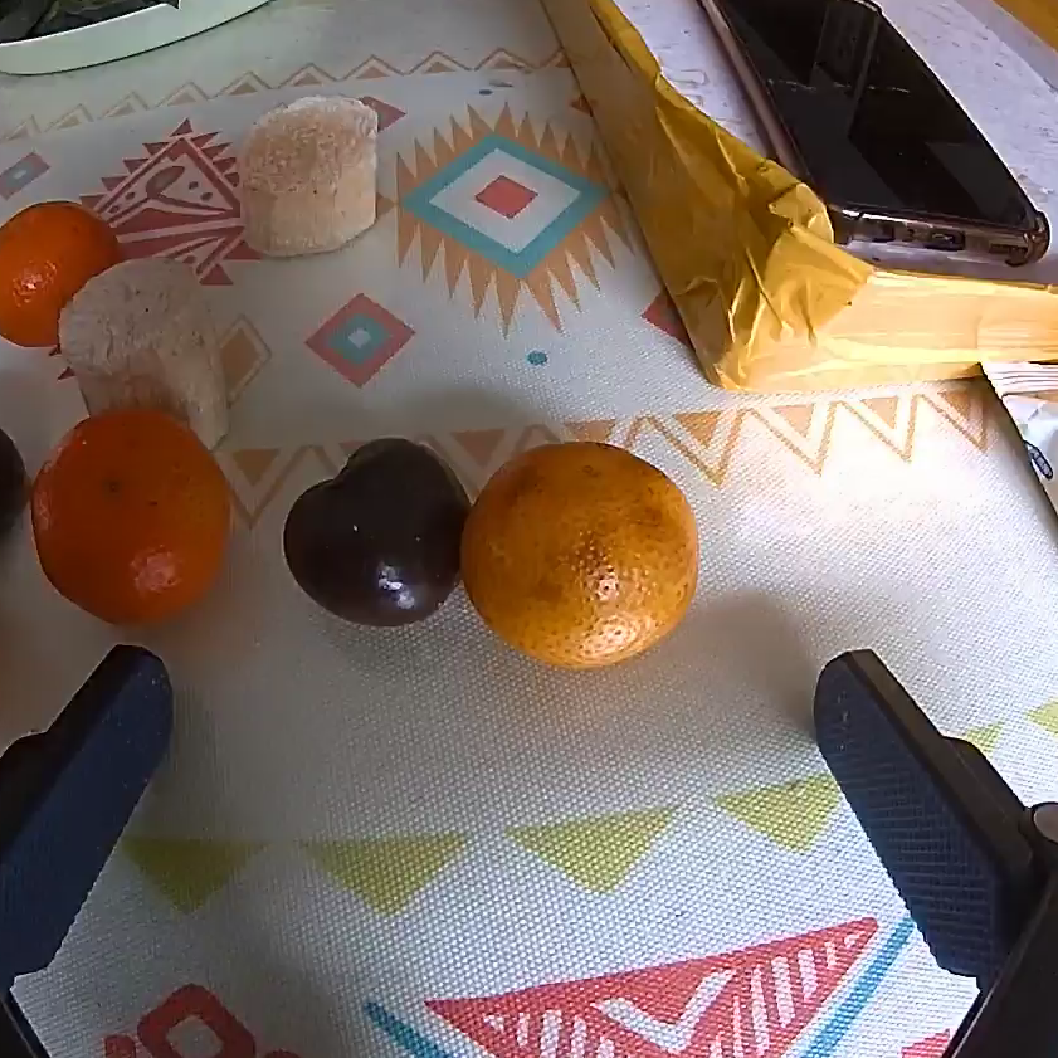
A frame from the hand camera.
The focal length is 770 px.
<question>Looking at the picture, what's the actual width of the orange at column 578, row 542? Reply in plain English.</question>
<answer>Best guess: 1.3 inches.</answer>
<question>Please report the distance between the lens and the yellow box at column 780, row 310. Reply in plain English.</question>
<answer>It's roughly 4.8 inches from the lens.</answer>
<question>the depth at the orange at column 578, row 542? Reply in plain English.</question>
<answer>3.8 inches from the camera.</answer>
